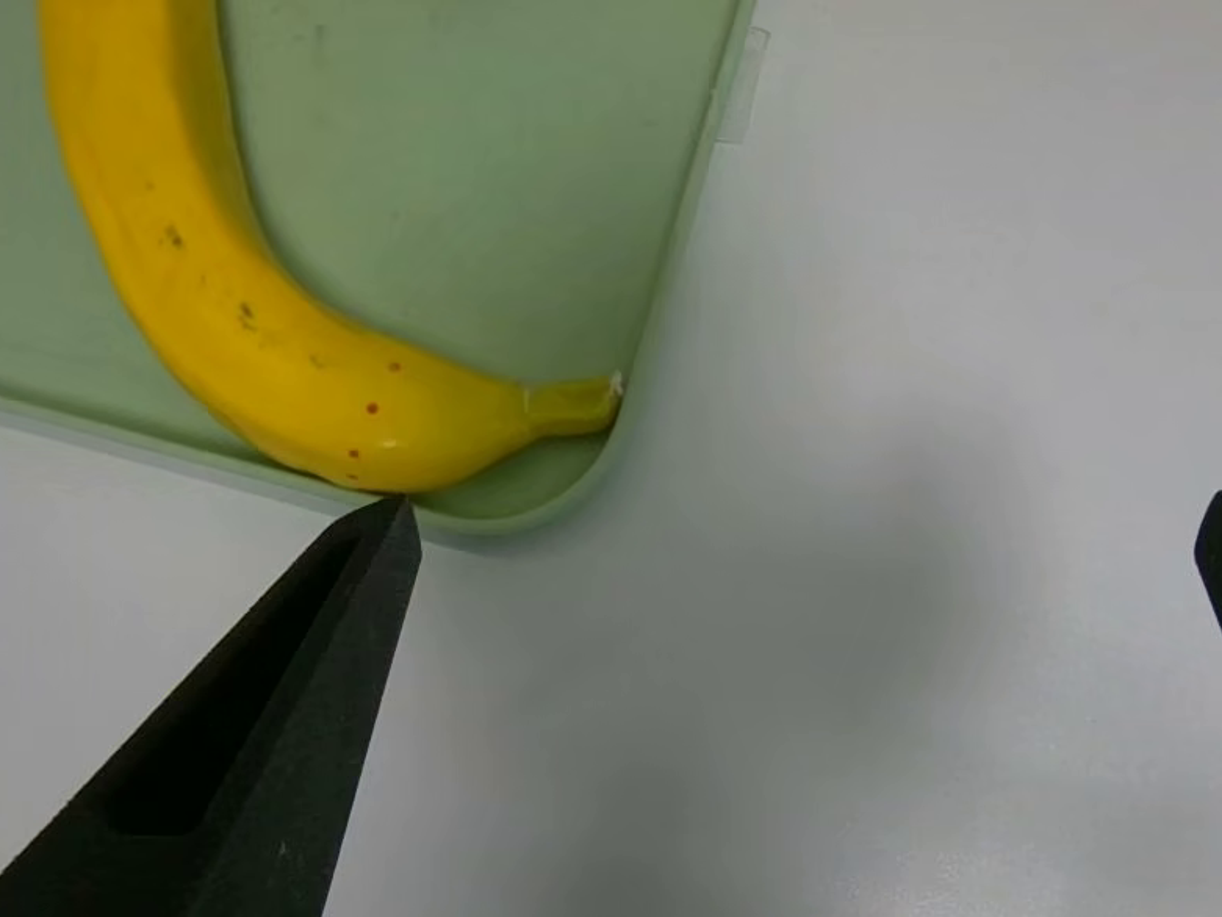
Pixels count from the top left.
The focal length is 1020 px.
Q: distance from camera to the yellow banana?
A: approx. 21.6 cm
